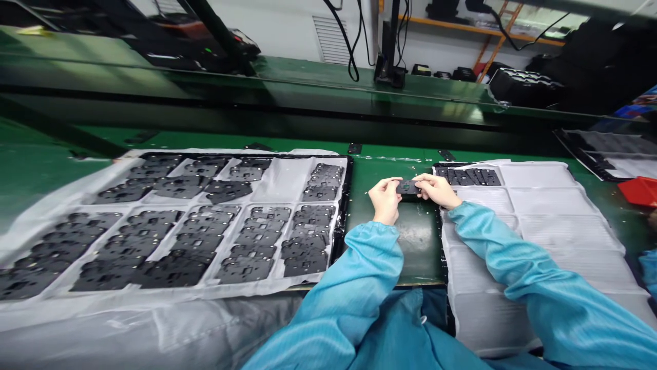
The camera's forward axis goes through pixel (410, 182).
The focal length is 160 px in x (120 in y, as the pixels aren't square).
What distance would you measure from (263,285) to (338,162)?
0.362 m

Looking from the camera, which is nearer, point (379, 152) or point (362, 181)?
point (362, 181)

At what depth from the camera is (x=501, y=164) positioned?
46.4 cm

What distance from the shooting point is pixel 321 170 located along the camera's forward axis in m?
0.433

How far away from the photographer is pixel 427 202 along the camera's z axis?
43.4cm

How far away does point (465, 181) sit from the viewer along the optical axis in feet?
1.460

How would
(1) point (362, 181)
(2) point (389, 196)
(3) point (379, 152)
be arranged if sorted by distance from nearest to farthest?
(2) point (389, 196) < (1) point (362, 181) < (3) point (379, 152)

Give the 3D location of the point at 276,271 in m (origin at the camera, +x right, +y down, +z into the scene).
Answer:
(-0.238, 0.210, 0.287)

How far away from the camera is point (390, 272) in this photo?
0.912ft

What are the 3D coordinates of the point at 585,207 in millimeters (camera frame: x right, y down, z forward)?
(432, 81, 395)

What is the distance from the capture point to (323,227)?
0.345 meters

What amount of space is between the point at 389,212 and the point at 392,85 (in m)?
0.978

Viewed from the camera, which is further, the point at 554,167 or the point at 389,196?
the point at 554,167

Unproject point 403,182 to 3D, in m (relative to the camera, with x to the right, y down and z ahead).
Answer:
(-0.014, 0.001, 0.366)

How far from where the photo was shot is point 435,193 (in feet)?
1.126

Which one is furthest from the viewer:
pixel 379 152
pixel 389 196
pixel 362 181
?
pixel 379 152

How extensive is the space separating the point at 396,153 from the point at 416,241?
1.187 feet

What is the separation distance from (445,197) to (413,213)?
108mm

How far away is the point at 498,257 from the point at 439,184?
0.208 m

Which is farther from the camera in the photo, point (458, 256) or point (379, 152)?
point (379, 152)

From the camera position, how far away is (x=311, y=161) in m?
0.447

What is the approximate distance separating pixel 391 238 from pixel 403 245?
0.093m

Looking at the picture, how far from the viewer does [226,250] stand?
0.296 m
